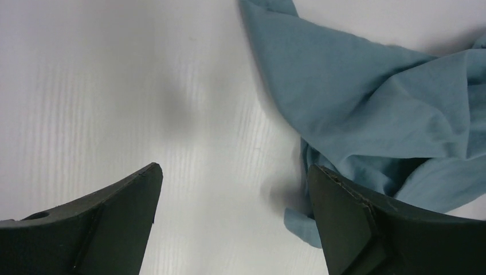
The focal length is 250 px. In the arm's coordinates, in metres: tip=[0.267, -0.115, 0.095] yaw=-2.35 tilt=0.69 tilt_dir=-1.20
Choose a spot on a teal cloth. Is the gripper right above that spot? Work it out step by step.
Teal cloth: at (372, 109)
Where the gripper would land: (209, 136)
Offset right in the picture ≈ 0.156 m
Offset up in the picture ≈ 0.022 m
Picture right, in the arm's axes = (cos(yaw), sin(yaw)) = (cos(-2.35), sin(-2.35)) = (-0.703, -0.711)
Picture up, in the arm's axes = (-sin(yaw), cos(yaw)) = (0.711, -0.703)
Move = offset right * picture right + offset up * picture up = 0.156 * (-0.703, -0.711) + 0.022 * (0.711, -0.703) = (-0.094, -0.126) m
Goal = tip + move = (0.267, -0.115) + (-0.094, -0.126) = (0.173, -0.241) m
Distance to move = sqrt((-0.094)^2 + (-0.126)^2) = 0.157 m
Lined up (within 0.02 m)? 0.157 >= 0.02, so no
